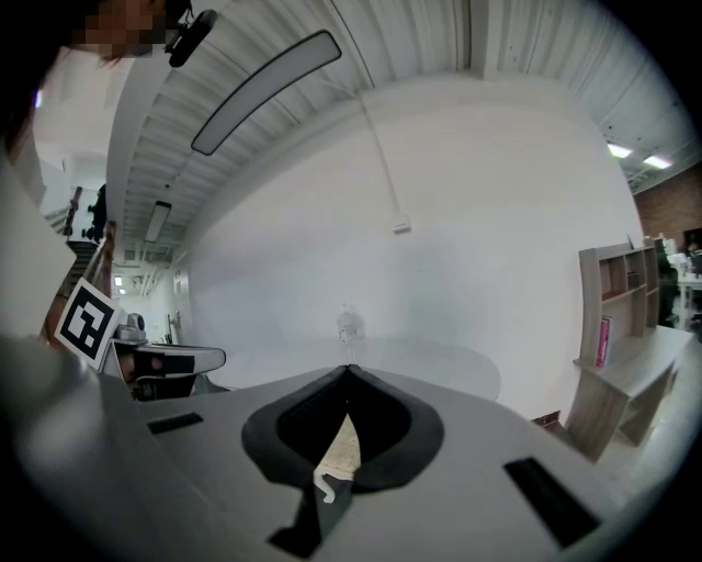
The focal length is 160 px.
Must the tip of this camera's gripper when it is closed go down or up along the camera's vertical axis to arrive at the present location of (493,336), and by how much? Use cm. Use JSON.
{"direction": "down", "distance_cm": 20.3}

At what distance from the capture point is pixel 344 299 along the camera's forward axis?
37.07 inches

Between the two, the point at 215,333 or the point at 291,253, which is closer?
the point at 291,253

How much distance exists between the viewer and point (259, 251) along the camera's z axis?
1.202 m

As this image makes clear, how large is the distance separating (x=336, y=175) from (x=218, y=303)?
1.652 m

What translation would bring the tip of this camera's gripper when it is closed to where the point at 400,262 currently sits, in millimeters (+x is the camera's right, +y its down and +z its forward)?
(265, -158, 711)

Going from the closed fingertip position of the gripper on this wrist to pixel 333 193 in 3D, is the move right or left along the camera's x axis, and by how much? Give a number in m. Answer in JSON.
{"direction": "left", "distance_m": 0.094}

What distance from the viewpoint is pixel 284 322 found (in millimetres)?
1116

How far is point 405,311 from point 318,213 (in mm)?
785

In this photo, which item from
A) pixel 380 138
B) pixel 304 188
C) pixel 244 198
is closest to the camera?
pixel 380 138

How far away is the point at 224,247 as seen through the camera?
141.1 cm

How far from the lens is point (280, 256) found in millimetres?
1123

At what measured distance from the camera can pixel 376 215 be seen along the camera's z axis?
863 mm

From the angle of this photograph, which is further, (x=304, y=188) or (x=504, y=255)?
(x=304, y=188)

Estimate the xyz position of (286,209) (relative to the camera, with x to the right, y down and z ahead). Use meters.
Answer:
(-0.459, -0.541, 1.101)

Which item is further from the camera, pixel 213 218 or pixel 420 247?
pixel 213 218

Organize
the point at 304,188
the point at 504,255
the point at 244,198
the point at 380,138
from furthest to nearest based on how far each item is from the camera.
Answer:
the point at 244,198
the point at 304,188
the point at 380,138
the point at 504,255

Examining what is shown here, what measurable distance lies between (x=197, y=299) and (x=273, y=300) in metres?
1.538

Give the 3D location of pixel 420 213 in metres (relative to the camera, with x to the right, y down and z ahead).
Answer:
(0.361, -0.359, 0.774)

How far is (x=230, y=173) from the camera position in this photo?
1.369 m

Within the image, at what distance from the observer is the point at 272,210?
45.50 inches

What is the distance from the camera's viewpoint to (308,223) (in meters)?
1.033

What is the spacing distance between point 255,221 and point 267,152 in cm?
70.4

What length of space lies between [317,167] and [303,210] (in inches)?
12.82

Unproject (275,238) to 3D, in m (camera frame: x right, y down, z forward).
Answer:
(-0.546, -0.330, 1.138)

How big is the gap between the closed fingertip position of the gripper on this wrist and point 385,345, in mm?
747

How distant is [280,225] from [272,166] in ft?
1.974
